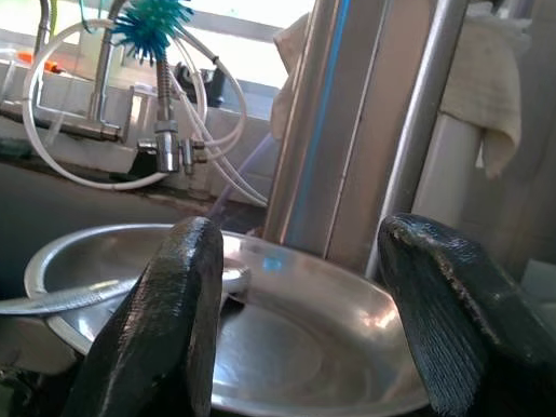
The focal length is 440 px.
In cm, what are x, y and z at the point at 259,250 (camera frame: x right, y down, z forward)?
(-1.4, 3.0, 30.8)

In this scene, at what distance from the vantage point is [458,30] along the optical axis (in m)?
0.304

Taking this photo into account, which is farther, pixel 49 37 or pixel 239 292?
pixel 49 37

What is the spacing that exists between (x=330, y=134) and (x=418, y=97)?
0.217 feet

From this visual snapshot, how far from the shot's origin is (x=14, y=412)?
5.84 inches

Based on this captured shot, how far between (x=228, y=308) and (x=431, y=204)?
0.997ft

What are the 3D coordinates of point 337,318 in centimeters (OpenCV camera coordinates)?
(3.6, 6.7, 26.4)

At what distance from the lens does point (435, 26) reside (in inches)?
11.80

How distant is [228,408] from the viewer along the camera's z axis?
122 millimetres

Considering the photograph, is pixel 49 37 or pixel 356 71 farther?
pixel 49 37

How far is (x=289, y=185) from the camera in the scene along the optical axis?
333 millimetres

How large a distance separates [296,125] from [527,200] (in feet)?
1.549

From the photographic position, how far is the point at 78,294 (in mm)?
170

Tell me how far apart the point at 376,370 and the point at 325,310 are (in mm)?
62

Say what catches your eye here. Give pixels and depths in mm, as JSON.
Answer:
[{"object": "plate", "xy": [289, 337], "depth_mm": 249}]

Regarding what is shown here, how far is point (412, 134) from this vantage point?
1.022 feet

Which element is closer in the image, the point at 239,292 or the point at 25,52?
the point at 239,292

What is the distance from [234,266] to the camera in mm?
289
